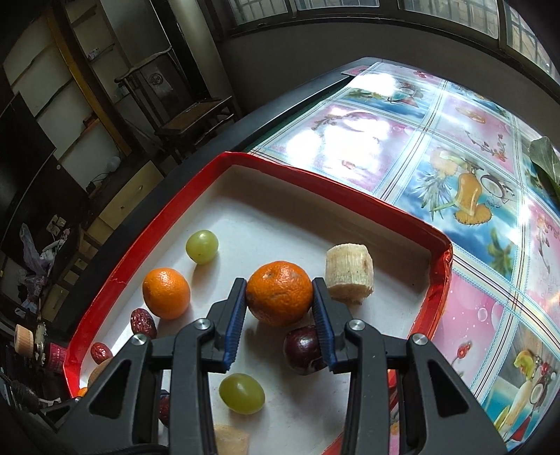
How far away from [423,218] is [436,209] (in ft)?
0.056

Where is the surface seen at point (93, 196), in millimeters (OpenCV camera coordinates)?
(-1534, -282, 1289)

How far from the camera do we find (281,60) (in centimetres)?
109.5

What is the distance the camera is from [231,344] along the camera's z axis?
0.075 meters

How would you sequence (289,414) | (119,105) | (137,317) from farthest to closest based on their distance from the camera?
(119,105)
(137,317)
(289,414)

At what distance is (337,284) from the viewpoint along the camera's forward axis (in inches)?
4.07

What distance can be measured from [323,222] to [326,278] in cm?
5.1

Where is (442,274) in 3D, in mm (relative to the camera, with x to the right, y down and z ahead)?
(88, 23, 89)

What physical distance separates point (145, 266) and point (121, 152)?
1.877 metres

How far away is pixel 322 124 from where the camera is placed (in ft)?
0.764

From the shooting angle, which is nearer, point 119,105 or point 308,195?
point 308,195

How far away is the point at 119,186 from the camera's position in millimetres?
1221

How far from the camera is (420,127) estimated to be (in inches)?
7.63

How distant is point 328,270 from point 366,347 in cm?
5.5

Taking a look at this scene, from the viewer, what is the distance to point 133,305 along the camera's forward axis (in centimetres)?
15.6

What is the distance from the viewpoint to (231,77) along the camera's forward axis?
4.735 feet

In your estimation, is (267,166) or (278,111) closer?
(267,166)

